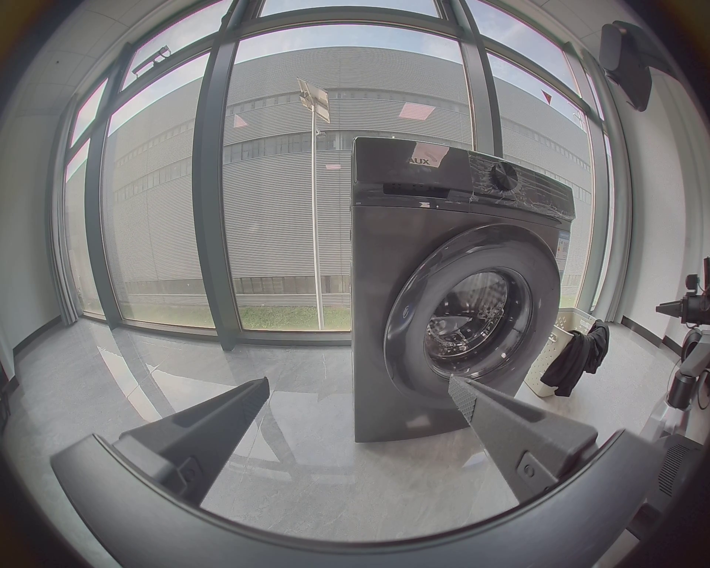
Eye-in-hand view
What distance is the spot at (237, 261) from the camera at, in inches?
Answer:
Around 39 inches.
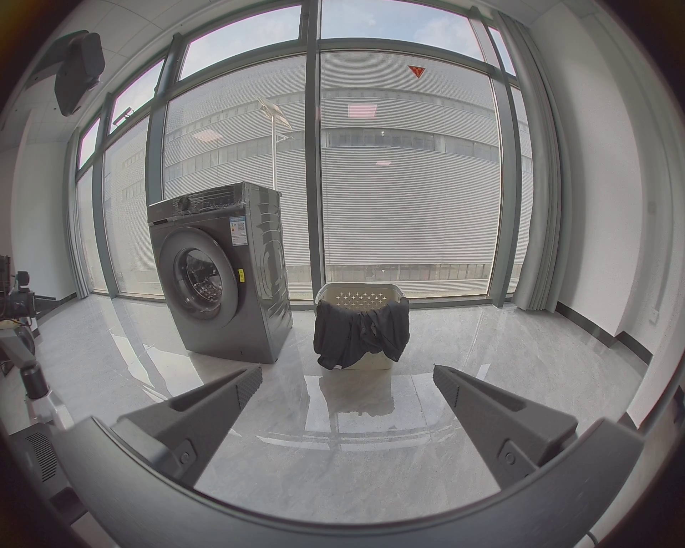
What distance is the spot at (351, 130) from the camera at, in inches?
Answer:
Around 41 inches.
